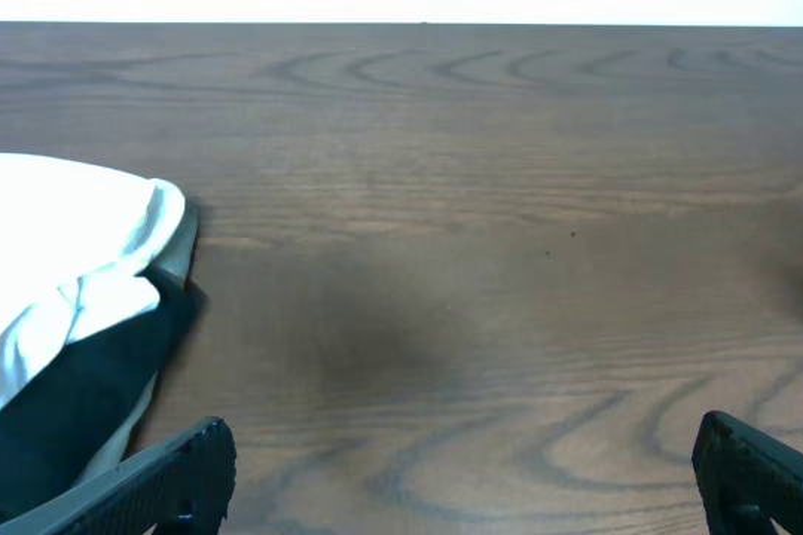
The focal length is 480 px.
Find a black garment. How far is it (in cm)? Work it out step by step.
Location: (49, 430)
Edges: (48, 366), (111, 433)
Size in the image = √((111 − 48)² + (433 − 366)²) = 92 px
Actual size ≈ 5.5 cm
Distance = focal length × actual size / size in the image = 480 × 5.5 / 92 = 28.7 cm
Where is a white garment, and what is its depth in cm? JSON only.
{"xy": [75, 220], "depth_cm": 30.9}
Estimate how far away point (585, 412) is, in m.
0.389
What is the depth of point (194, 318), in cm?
38.9
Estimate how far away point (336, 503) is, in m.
0.333
